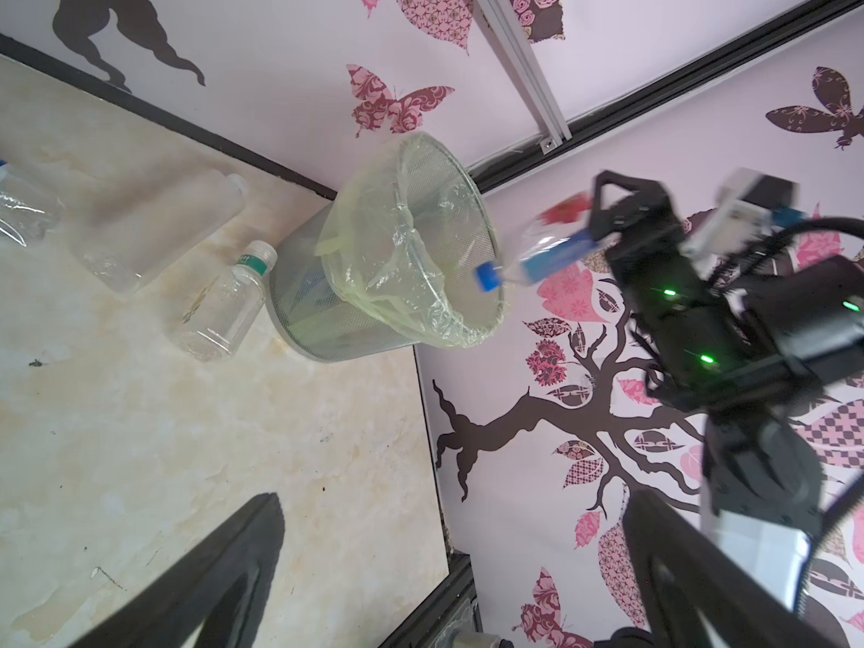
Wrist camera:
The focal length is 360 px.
how long is the bottle at (212,330) actually, not in the image
1: 404 mm
2: 257 mm
3: 164 mm
4: 635 mm
3: 164 mm
Looking at this photo, what's the depth of the bottle at (212,330)?
1: 282 mm
2: 194 mm
3: 133 mm
4: 410 mm
4: 410 mm
